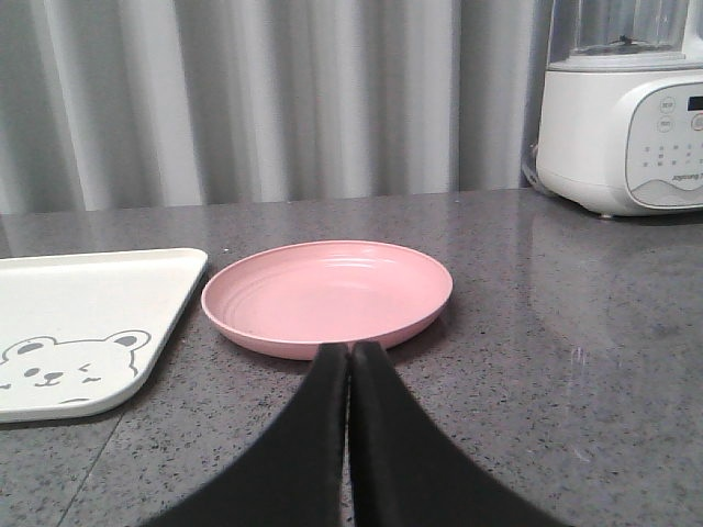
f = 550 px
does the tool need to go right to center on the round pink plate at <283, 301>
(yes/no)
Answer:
no
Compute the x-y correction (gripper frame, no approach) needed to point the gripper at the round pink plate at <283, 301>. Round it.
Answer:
0.05 metres left, then 0.13 metres down
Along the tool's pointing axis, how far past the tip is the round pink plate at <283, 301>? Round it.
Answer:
approximately 0.30 metres
